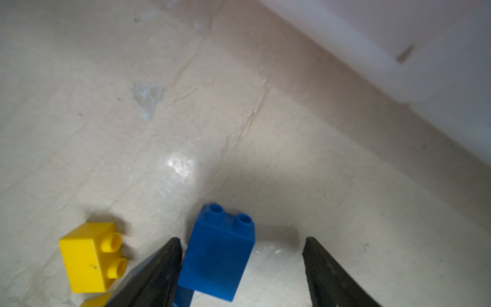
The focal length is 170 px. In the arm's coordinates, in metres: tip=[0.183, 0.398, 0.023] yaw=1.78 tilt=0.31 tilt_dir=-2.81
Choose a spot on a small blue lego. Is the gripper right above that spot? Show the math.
Small blue lego: pixel (222, 240)
Where the gripper would land: (240, 249)
Offset right in the picture ~ -0.007 m
Offset up in the picture ~ 0.013 m
Picture right, in the arm's axes = (cos(yaw), sin(yaw)) = (cos(1.78), sin(1.78)) = (-0.208, 0.978)
Picture up, in the arm's axes = (-sin(yaw), cos(yaw)) = (-0.978, -0.208)
Move = offset right * picture right + offset up * picture up = -0.007 * (-0.208, 0.978) + 0.013 * (-0.978, -0.208) = (-0.011, -0.010) m
Goal = tip + move = (0.183, 0.398) + (-0.011, -0.010) = (0.172, 0.388) m
Distance to move = sqrt((-0.011)**2 + (-0.010)**2) = 0.015 m
Lined up (within 0.02 m)? 0.015 < 0.02, so yes
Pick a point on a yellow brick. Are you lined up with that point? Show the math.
Yellow brick: pixel (91, 245)
Where the gripper would land: (240, 249)
Offset right in the picture ~ -0.078 m
Offset up in the picture ~ 0.005 m
Picture right, in the arm's axes = (cos(yaw), sin(yaw)) = (cos(1.78), sin(1.78)) = (-0.208, 0.978)
Picture up, in the arm's axes = (-sin(yaw), cos(yaw)) = (-0.978, -0.208)
Move = offset right * picture right + offset up * picture up = -0.078 * (-0.208, 0.978) + 0.005 * (-0.978, -0.208) = (0.011, -0.077) m
Goal = tip + move = (0.183, 0.398) + (0.011, -0.077) = (0.194, 0.321) m
Distance to move = sqrt(0.011**2 + (-0.077)**2) = 0.078 m
Lined up (within 0.02 m)? 0.078 >= 0.02, so no
